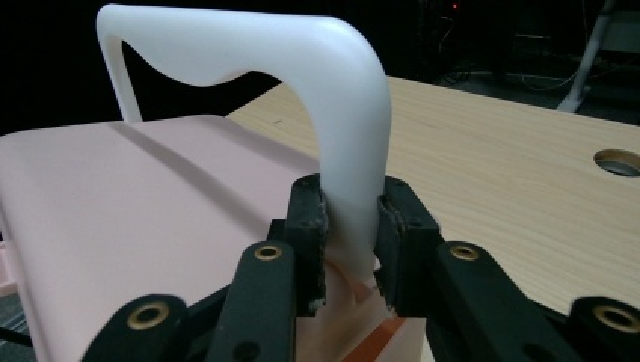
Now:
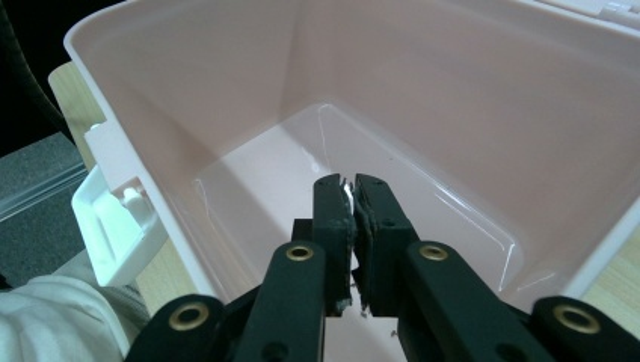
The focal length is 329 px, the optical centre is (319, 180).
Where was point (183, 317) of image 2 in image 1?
on the gripper
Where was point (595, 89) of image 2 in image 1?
hidden
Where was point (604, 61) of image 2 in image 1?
hidden
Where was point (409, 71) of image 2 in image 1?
hidden
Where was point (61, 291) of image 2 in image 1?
out of view
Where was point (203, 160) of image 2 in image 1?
hidden
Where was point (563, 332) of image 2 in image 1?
on the gripper
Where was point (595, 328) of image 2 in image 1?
on the gripper
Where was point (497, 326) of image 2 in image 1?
on the gripper
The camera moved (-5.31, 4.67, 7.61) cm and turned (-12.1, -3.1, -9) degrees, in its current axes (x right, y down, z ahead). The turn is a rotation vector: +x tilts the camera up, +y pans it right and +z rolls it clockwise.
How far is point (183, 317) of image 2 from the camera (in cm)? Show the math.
Match in image 1: it moves with the camera, so can't triangulate
Depth by eye ≈ 5.7 cm
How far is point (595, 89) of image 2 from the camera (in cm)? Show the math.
Match in image 1: hidden, so can't triangulate
Depth by eye ≈ 12.5 cm
